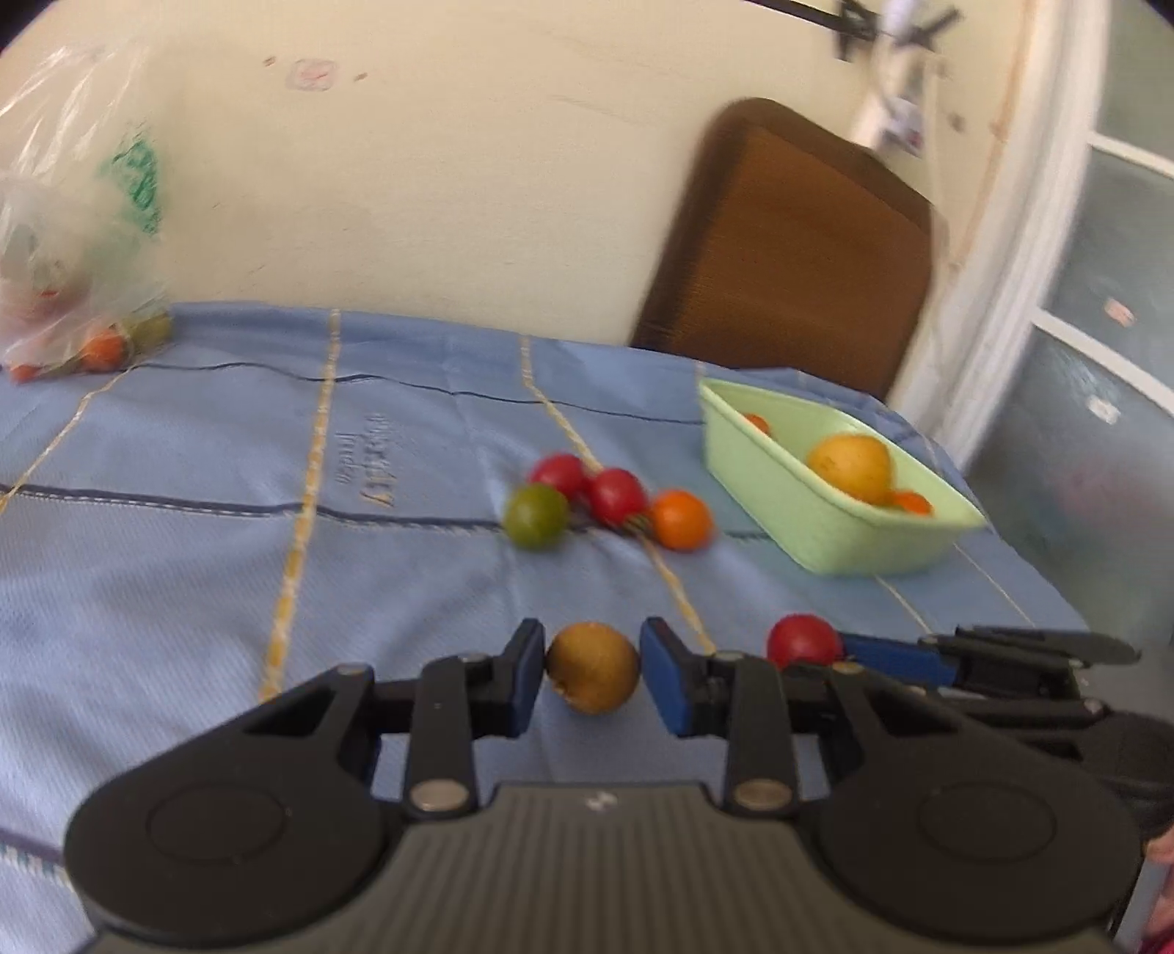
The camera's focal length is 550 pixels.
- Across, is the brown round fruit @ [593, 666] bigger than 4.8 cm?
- no
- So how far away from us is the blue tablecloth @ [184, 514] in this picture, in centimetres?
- 17.3 cm
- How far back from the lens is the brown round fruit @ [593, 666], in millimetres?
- 140 mm
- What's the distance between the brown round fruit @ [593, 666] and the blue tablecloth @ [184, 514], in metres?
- 0.172 m
